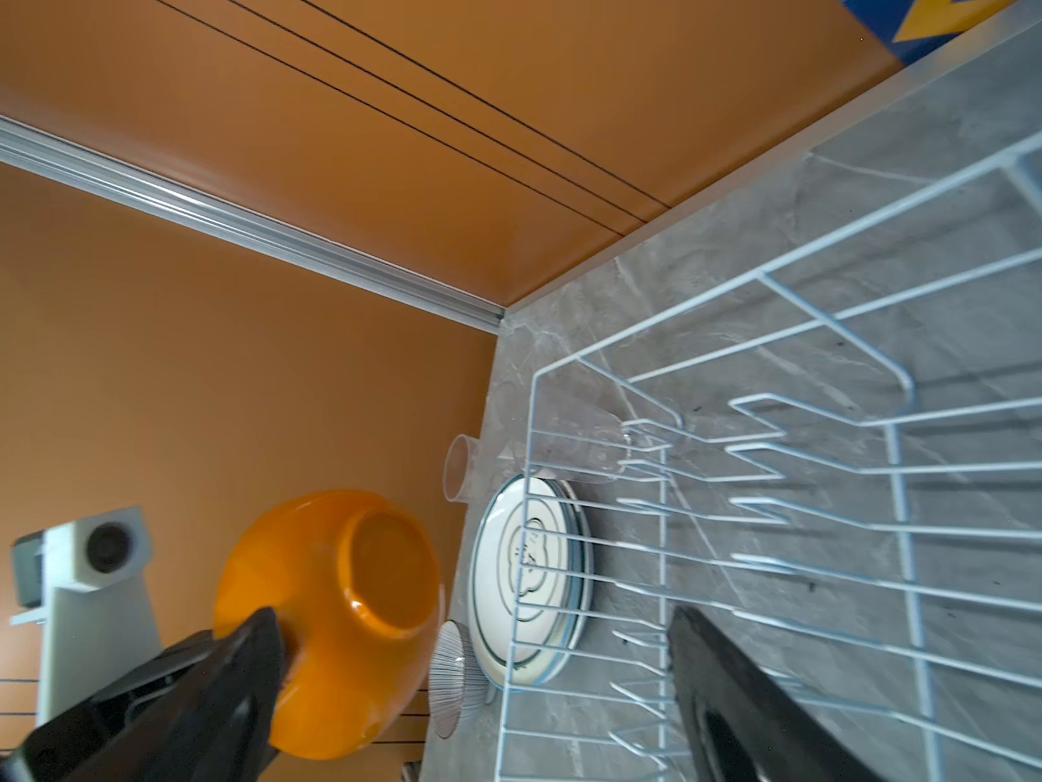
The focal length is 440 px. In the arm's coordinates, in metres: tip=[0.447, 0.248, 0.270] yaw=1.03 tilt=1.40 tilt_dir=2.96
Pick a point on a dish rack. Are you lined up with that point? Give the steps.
Dish rack: pixel (746, 470)
Spot straight below the gripper: (1020, 697)
Offset right in the image ≈ -0.066 m
Offset up in the image ≈ 0.133 m
Image right, in the arm's axes = (cos(yaw), sin(yaw)) = (cos(1.03), sin(1.03)) = (0.515, 0.857)
Image up, in the arm's axes = (-sin(yaw), cos(yaw)) = (-0.857, 0.515)
Move = offset right × image right + offset up × image up = -0.066 × (0.515, 0.857) + 0.133 × (-0.857, 0.515) = (-0.148, 0.012) m
Goal = tip + move = (0.447, 0.248) + (-0.148, 0.012) = (0.299, 0.260) m
Length of the move = √((-0.148)² + 0.012²) = 0.148 m
Lined up (within 0.02 m)? 0.148 ≥ 0.02, so no
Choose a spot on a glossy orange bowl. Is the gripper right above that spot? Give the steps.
Glossy orange bowl: pixel (334, 560)
Spot straight below the gripper: (1020, 697)
Offset right in the image ≈ -0.104 m
Offset up in the image ≈ 0.045 m
Image right, in the arm's axes = (cos(yaw), sin(yaw)) = (cos(1.03), sin(1.03)) = (0.515, 0.857)
Image up, in the arm's axes = (-sin(yaw), cos(yaw)) = (-0.857, 0.515)
Move = offset right × image right + offset up × image up = -0.104 × (0.515, 0.857) + 0.045 × (-0.857, 0.515) = (-0.092, -0.066) m
Goal = tip + move = (0.447, 0.248) + (-0.092, -0.066) = (0.355, 0.182) m
Length of the move = √((-0.092)² + (-0.066)²) = 0.113 m
Lined up (within 0.02 m)? 0.113 ≥ 0.02, so no
